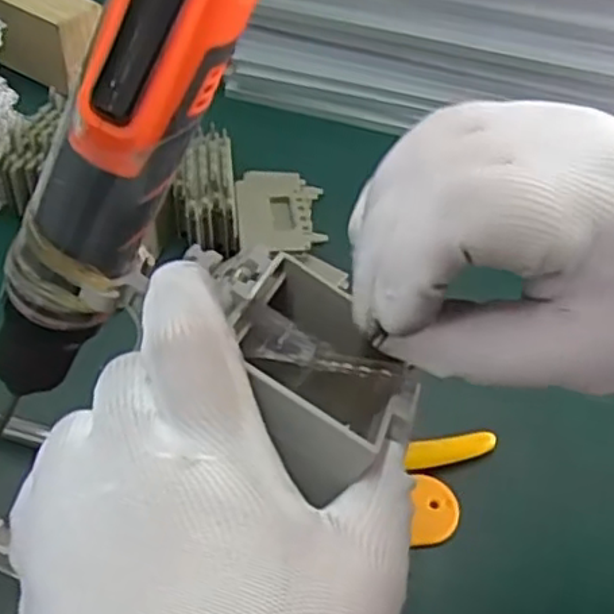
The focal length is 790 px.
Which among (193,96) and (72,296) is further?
(72,296)

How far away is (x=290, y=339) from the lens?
0.789ft

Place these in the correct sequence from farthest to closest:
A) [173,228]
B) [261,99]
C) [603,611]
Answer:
[261,99] > [173,228] > [603,611]

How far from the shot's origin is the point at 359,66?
0.614 metres

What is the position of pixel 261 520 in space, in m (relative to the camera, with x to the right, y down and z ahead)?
(-0.011, 0.051, 0.191)

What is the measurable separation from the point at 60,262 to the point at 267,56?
43.7cm

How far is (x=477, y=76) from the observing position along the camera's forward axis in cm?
59.5

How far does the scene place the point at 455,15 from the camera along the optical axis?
22.43 inches

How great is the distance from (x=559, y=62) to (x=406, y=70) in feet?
0.372

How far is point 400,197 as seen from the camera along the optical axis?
209 millimetres

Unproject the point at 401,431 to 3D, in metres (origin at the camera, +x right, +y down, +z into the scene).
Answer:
(0.028, 0.037, 0.237)

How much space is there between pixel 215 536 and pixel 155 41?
120mm

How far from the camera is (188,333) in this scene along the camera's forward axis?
19.6 centimetres

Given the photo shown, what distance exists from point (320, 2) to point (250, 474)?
48.6 cm

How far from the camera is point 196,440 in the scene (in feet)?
0.627

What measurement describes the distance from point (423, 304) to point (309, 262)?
311mm

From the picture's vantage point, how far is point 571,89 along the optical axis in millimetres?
578

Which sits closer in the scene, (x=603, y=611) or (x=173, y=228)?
(x=603, y=611)

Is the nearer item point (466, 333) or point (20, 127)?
point (466, 333)

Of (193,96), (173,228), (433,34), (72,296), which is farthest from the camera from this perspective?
(433,34)

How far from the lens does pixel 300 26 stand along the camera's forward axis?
0.611 m

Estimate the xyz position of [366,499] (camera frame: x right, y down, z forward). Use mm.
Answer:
(17, 54, 221)

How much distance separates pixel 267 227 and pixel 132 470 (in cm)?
32.8
